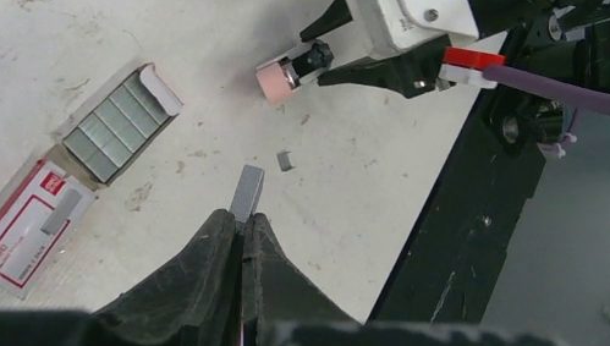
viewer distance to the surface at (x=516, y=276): 23.8 in
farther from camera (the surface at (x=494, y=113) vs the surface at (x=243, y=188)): The surface at (x=494, y=113)
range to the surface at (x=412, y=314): 19.4 in
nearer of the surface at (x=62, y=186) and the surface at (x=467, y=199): The surface at (x=62, y=186)
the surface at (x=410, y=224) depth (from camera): 19.4 in
